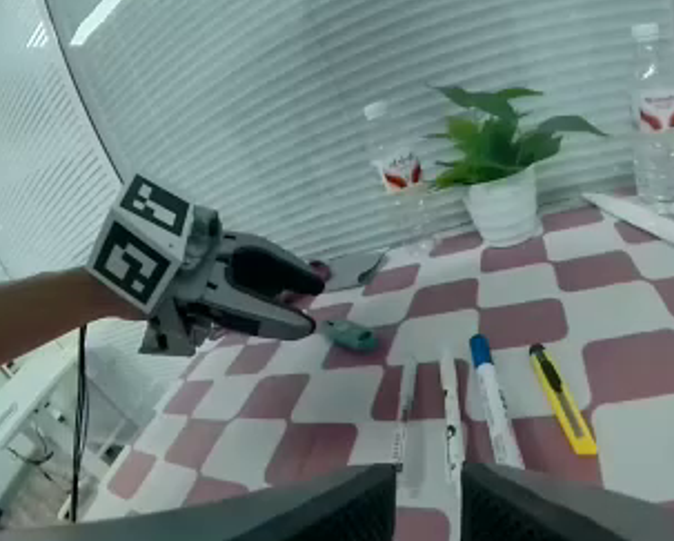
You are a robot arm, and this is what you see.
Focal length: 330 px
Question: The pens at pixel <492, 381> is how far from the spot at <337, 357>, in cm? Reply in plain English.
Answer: That's roughly 19.5 centimeters.

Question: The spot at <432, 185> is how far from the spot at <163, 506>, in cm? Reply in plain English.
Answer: That's roughly 47.6 centimeters.

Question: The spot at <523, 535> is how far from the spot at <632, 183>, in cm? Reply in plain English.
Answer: That's roughly 56.6 centimeters.

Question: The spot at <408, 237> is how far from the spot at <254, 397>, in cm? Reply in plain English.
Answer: That's roughly 31.1 centimeters.

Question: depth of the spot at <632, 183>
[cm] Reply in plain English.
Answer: About 38.6 centimeters from the camera.

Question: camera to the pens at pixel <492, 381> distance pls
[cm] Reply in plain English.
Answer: 22.0 centimeters, roughly.

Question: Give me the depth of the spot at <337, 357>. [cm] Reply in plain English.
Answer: It's 37.7 centimeters away.

